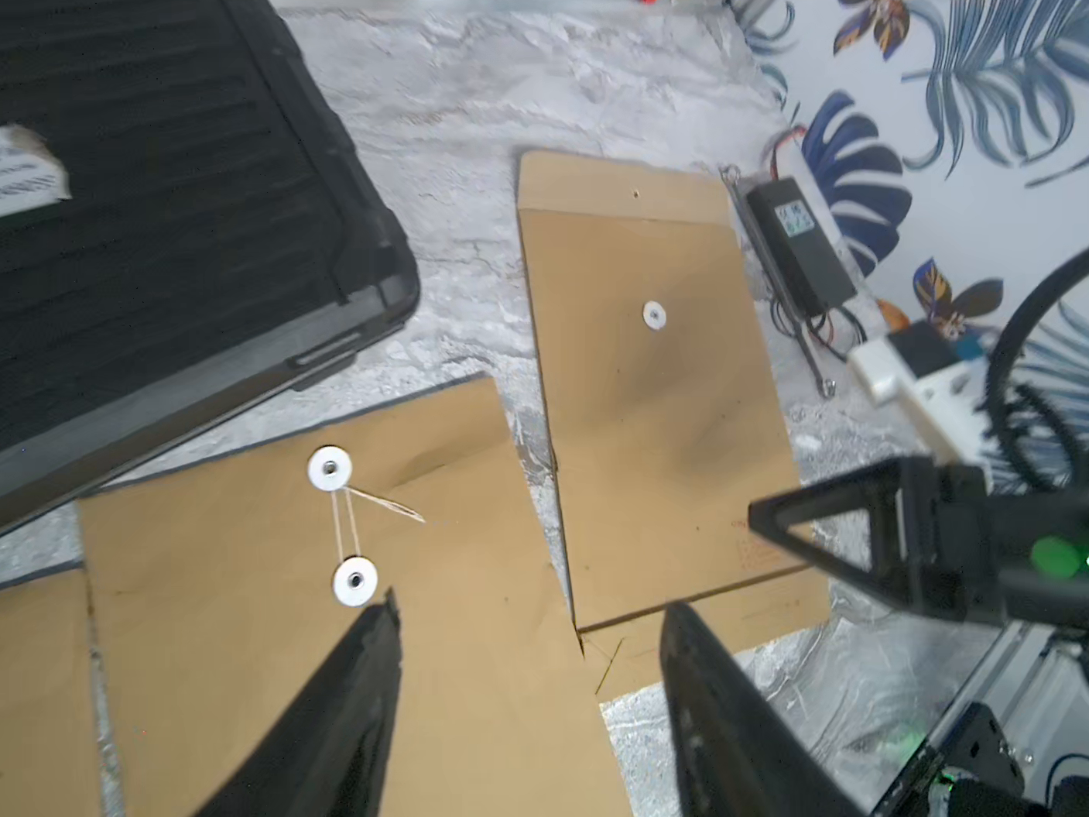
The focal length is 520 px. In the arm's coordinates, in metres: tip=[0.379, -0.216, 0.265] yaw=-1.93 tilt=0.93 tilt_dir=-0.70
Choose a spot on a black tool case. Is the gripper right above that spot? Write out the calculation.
Black tool case: at (24, 348)
Spot straight below the gripper: (356, 591)
Offset right in the image: about -0.151 m
Offset up in the image: about 0.087 m
Image right, in the arm's axes = (cos(yaw), sin(yaw)) = (cos(-1.93), sin(-1.93)) = (-0.352, -0.936)
Image up, in the arm's axes = (-sin(yaw), cos(yaw)) = (0.936, -0.352)
Move = offset right * image right + offset up * image up = -0.151 * (-0.352, -0.936) + 0.087 * (0.936, -0.352) = (0.135, 0.111) m
Target = tip + move = (0.379, -0.216) + (0.135, 0.111) = (0.514, -0.105) m
Distance to move = sqrt(0.135^2 + 0.111^2) = 0.175 m
Lined up (within 0.02 m)? 0.175 >= 0.02, so no
